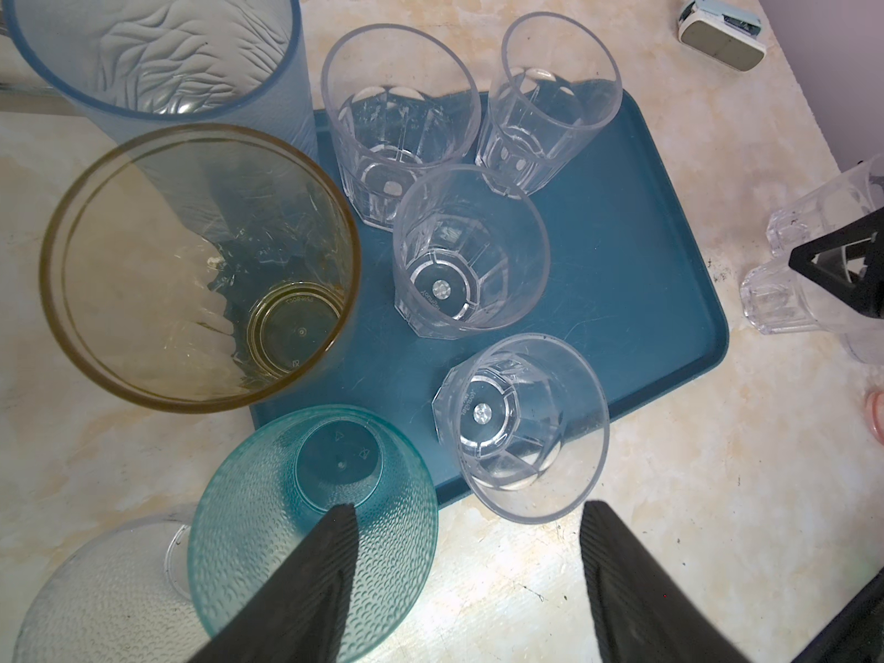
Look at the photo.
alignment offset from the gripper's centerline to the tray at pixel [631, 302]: 15 centimetres to the right and 5 centimetres down.
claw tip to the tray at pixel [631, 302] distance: 28 centimetres.
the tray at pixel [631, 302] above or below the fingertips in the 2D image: Above.
